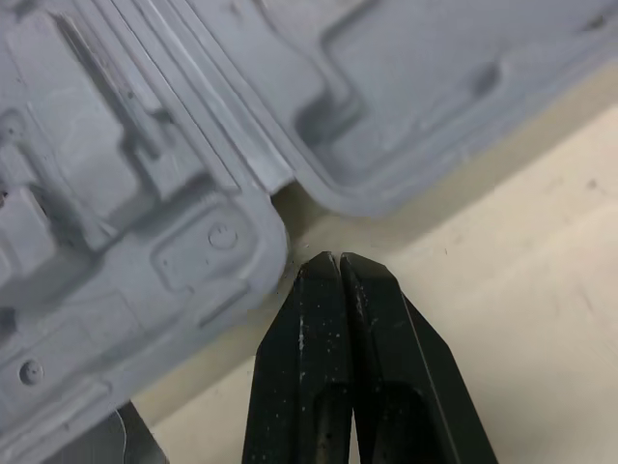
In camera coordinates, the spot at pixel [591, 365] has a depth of 95 mm.
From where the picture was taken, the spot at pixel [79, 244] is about 103 mm away.
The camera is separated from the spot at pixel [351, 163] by 99 mm.
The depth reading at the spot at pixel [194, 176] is 98 mm.
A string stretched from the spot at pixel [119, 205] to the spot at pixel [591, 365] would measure 128 mm.
